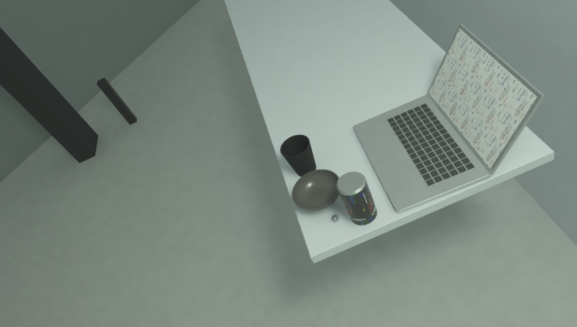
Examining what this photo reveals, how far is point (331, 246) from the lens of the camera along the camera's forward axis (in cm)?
101.6

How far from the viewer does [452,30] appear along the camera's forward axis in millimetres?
1713

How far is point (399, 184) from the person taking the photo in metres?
1.051

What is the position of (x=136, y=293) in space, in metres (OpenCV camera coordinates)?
(-0.700, 0.600, 2.050)

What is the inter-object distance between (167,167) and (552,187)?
1954mm

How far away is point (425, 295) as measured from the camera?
1569 millimetres

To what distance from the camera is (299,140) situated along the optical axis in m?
1.184

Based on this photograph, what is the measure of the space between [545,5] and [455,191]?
1.757 ft

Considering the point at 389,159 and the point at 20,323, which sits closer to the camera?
the point at 389,159

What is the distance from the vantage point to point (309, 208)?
106.7 centimetres

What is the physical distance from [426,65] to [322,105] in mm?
328

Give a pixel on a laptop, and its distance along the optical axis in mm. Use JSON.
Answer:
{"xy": [450, 126], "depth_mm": 1116}

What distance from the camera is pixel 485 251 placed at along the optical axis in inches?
62.88

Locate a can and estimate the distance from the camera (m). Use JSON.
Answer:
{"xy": [356, 198], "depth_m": 0.951}

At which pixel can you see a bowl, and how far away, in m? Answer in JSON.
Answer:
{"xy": [316, 190], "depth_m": 1.143}

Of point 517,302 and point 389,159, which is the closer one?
point 389,159

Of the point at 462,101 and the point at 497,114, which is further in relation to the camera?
the point at 462,101

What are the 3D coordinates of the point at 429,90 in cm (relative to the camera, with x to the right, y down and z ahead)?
(38.3, -19.7, 121.3)

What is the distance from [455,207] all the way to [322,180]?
84.9 centimetres

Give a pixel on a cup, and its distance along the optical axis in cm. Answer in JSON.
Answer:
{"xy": [296, 148], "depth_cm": 119.9}

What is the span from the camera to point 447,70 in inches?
44.84
